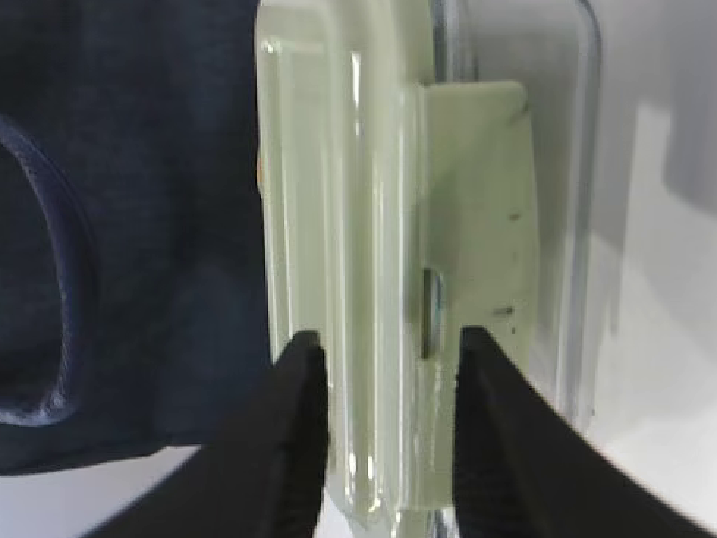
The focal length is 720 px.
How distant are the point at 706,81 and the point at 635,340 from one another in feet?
0.19

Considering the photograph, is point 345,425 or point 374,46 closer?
point 374,46

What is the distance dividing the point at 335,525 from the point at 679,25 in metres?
0.38

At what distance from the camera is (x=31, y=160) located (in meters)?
0.27

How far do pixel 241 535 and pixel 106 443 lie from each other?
0.986 ft

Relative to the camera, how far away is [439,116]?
12.1 cm

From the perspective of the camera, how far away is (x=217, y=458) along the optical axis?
0.08 meters

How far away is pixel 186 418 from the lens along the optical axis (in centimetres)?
35.4

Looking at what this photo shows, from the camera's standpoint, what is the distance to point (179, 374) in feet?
1.13

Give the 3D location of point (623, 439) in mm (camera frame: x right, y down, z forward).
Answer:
(62, 40, 169)

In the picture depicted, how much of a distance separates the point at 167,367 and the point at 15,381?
62 mm

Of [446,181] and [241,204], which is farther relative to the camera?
[241,204]

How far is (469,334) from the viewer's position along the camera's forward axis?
0.12 metres

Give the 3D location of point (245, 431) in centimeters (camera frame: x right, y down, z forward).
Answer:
(-1.4, 2.0, 8.9)

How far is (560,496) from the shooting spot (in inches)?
2.90

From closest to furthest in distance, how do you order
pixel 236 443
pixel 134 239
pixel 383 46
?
1. pixel 236 443
2. pixel 383 46
3. pixel 134 239

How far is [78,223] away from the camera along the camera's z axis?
272 millimetres
